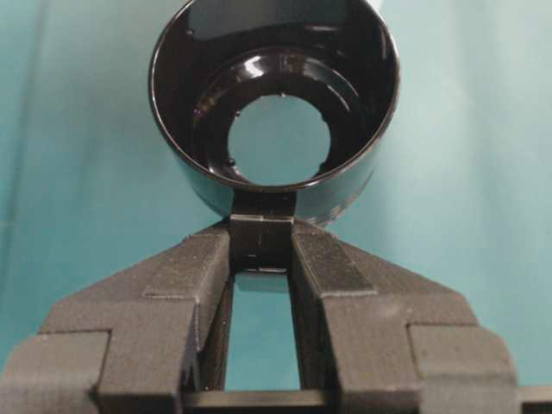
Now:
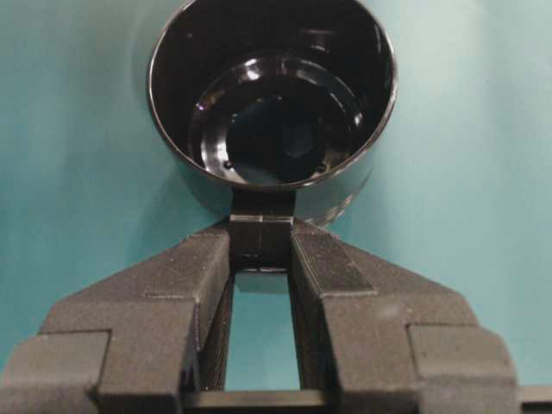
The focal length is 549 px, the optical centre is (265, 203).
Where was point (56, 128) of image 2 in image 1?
[107, 190]
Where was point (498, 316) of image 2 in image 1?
hidden
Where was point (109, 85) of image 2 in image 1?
[152, 155]
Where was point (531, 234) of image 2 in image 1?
[514, 287]
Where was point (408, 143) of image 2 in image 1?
[408, 208]
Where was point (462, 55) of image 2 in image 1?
[454, 133]
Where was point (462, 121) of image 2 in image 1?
[454, 189]
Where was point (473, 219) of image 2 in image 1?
[464, 274]
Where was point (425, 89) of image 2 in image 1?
[422, 161]
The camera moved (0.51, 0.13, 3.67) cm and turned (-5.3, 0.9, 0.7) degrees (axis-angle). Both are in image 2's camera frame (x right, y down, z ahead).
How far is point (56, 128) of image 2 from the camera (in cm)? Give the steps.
In image 1: (107, 190)
Lens distortion: small
With the camera's turn undone = (107, 190) rotated by (5.3, -0.9, -0.7) degrees = (96, 141)
Shift in x = 96 - 56 = 40 px
Pixels from centre = 96 - 265 = -169 px
Depth = (focal length * move right - pixels from centre * move ahead) / shift = (549 * 0.51 - (-169) * 3.67) / 40 = (279.99 - (-620.23)) / 40 = 900.22 / 40 = 22.5 cm
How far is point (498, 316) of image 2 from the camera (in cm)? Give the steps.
In image 1: hidden, so can't triangulate
Depth by eye: about 19.4 cm
